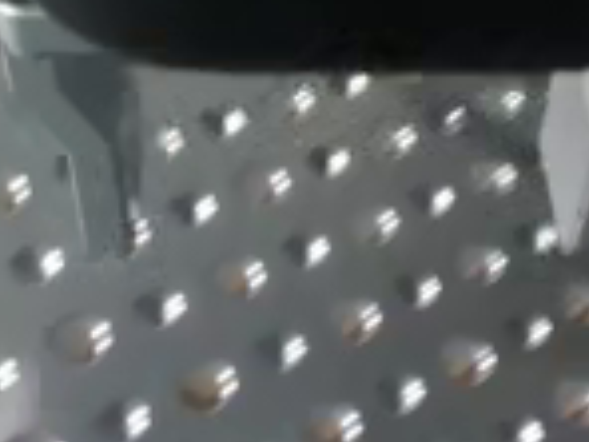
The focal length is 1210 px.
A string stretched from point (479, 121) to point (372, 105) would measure 2.2 centimeters.
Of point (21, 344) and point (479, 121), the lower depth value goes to point (21, 344).
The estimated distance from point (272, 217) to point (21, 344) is 4.9 centimeters.
